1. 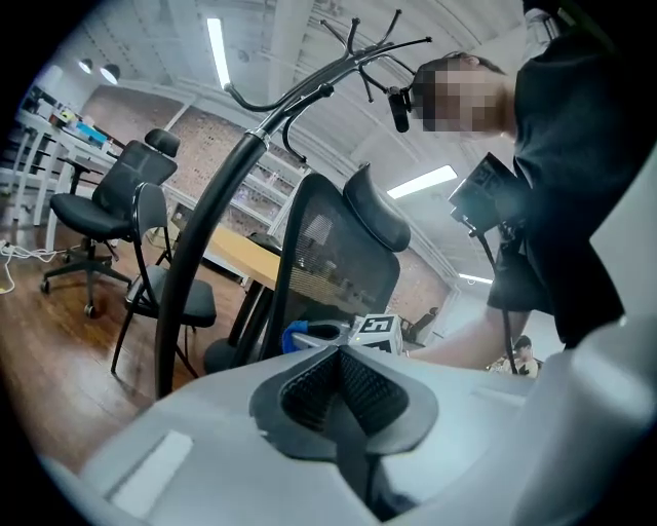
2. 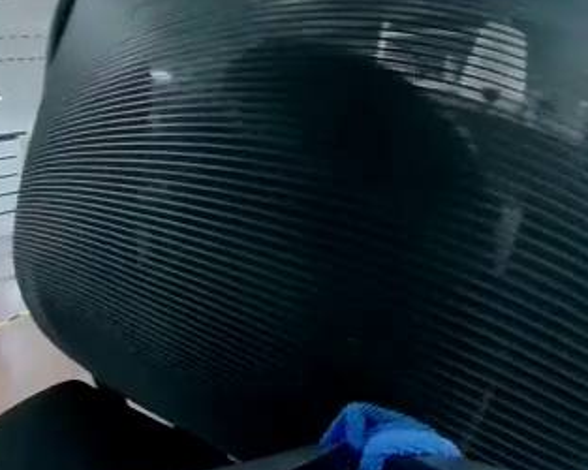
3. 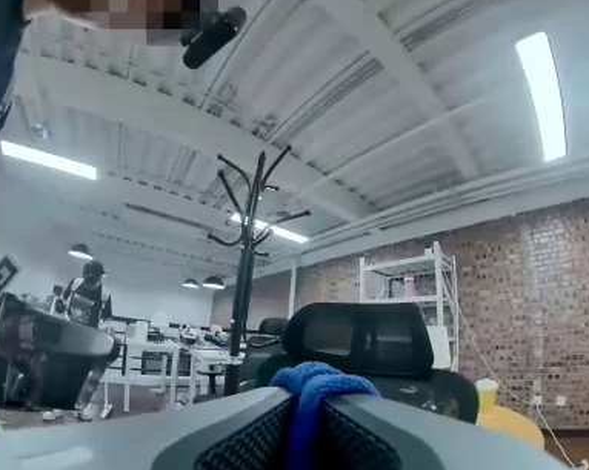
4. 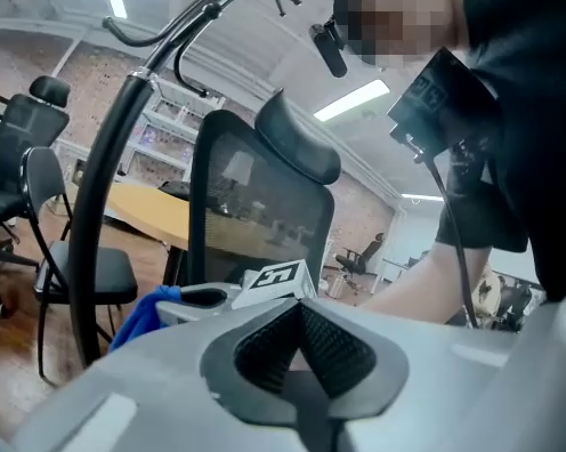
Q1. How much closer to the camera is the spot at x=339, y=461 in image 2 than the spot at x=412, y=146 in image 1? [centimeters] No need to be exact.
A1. 169

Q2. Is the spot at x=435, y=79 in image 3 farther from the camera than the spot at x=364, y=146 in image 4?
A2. no

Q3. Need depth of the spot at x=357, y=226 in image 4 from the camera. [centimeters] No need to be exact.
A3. 424

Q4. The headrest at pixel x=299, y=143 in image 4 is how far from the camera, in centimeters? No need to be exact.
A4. 44

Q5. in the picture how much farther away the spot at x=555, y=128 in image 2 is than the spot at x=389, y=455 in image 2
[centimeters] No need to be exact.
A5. 2

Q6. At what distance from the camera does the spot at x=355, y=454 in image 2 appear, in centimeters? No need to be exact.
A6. 8

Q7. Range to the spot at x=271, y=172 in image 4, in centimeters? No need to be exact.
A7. 40

